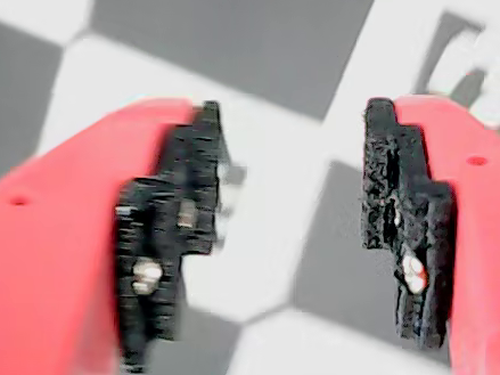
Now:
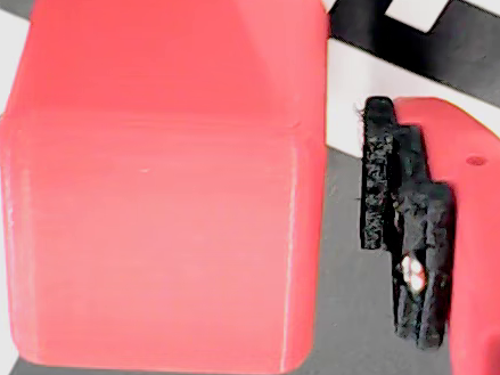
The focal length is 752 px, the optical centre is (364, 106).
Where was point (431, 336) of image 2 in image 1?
on the gripper
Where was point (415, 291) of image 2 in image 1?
moved
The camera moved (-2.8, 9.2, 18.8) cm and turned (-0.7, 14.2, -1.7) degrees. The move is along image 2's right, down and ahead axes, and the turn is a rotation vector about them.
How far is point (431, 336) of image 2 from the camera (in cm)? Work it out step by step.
Same point in image 1: it moves with the camera, so can't triangulate
Depth ≈ 10.3 cm
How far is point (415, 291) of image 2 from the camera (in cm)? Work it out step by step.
Same point in image 1: it moved, so can't triangulate
Depth ≈ 10.2 cm
